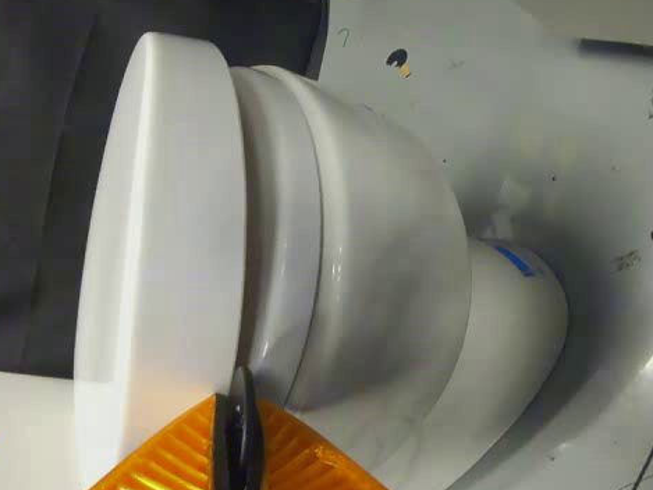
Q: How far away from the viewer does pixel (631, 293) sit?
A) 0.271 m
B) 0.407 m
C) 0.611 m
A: B
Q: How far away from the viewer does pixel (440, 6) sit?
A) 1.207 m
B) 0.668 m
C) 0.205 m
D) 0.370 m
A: B
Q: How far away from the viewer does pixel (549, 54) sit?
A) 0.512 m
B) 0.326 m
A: A
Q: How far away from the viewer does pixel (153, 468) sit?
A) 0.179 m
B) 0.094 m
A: B
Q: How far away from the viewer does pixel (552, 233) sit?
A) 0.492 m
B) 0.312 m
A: A
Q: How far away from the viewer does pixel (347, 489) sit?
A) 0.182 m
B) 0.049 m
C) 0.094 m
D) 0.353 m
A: C
